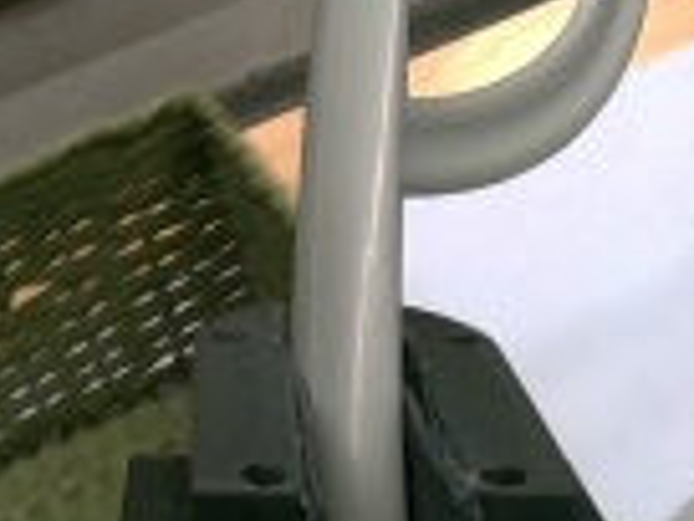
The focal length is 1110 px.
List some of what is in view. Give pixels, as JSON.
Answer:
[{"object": "bar", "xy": [359, 237]}]

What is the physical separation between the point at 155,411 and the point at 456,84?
255mm

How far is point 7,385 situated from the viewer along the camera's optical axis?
1.225 feet

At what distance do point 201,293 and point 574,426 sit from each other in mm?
138

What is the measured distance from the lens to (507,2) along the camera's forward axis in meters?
1.731

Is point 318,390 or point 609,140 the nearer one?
point 318,390

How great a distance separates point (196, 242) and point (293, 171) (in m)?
0.148

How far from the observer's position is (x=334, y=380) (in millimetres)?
83

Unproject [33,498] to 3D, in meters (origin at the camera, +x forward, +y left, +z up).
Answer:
(0.376, 0.110, -0.083)

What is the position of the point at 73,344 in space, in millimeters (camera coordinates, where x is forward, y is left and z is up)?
(381, 96, -30)

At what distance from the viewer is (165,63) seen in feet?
5.496

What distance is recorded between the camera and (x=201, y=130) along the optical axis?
350mm

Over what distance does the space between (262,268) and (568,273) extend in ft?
0.464

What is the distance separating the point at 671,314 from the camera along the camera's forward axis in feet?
1.393

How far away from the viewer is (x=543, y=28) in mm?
599

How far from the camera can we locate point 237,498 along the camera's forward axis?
0.070m
